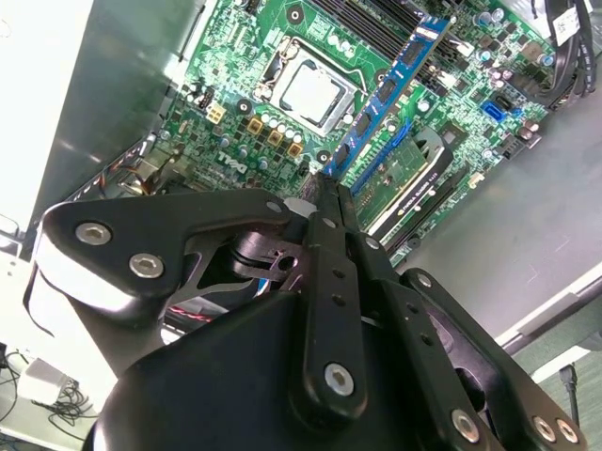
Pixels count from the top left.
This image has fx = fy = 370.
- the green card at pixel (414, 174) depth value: 9.3 inches.
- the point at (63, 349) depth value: 2.9 inches.
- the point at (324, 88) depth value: 10.7 inches.
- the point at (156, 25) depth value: 7.9 inches.
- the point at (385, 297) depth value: 3.8 inches.
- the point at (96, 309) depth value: 2.7 inches.
